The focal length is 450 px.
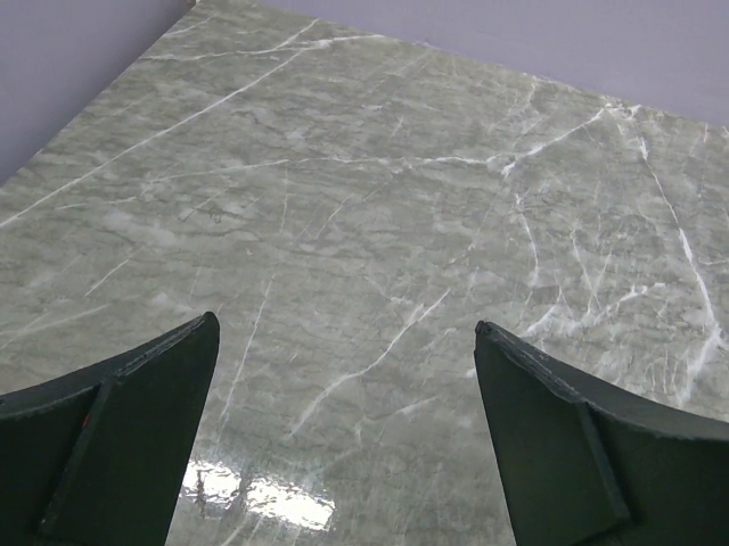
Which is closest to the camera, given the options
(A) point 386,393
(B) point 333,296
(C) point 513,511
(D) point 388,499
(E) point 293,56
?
(C) point 513,511

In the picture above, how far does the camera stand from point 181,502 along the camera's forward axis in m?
0.196

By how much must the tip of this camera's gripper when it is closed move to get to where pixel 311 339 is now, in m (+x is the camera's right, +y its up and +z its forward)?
(-0.023, -0.018, 0.100)

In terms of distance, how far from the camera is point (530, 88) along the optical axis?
0.428 meters

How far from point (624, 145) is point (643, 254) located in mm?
130

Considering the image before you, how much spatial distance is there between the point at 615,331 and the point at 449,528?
163mm

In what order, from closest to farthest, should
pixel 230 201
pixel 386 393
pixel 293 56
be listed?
pixel 386 393 < pixel 230 201 < pixel 293 56

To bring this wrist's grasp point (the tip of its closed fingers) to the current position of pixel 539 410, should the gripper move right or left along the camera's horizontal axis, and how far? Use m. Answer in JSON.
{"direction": "right", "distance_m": 0.043}

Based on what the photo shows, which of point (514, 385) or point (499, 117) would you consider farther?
point (499, 117)

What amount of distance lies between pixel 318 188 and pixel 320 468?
186 millimetres

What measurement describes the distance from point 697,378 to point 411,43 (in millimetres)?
379

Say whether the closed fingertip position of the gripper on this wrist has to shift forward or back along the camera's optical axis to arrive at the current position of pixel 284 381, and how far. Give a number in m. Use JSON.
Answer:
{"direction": "forward", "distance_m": 0.084}

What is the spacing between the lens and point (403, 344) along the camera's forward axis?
255mm

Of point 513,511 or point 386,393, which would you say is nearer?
point 513,511

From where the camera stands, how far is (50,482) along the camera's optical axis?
7.1cm

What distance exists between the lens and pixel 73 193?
0.284 meters

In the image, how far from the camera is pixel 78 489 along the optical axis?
0.256ft

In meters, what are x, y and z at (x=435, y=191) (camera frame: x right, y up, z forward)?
(0.054, 0.062, 0.329)

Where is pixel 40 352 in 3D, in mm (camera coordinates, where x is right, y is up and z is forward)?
(-165, -39, 225)

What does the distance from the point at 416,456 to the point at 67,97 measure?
354 millimetres

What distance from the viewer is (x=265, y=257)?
10.86 inches

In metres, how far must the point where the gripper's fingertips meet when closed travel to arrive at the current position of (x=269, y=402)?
0.099

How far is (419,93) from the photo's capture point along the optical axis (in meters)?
0.398

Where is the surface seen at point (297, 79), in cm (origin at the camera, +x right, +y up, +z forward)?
(-5.7, 17.1, 38.6)

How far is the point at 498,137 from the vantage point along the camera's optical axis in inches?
14.83

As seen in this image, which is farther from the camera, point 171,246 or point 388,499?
point 171,246

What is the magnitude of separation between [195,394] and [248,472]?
0.314 ft
